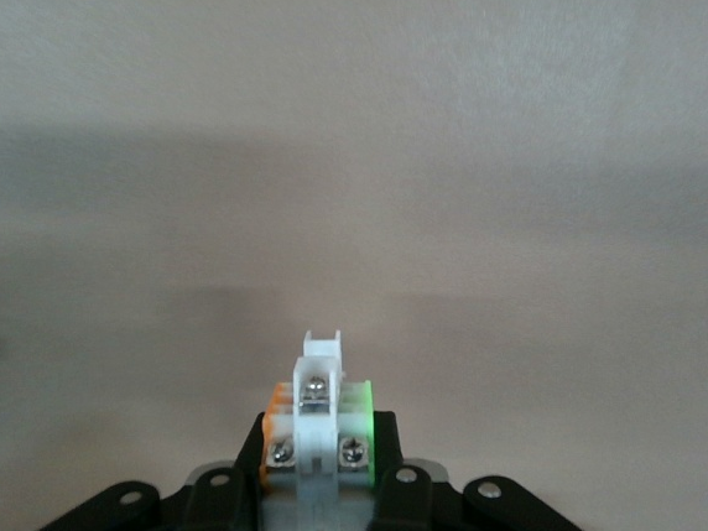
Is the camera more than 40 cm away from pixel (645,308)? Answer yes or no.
No
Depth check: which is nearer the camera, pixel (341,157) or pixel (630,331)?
Pixel (341,157)
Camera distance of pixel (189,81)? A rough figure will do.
18 cm
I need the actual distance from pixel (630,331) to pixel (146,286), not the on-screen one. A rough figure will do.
22 cm
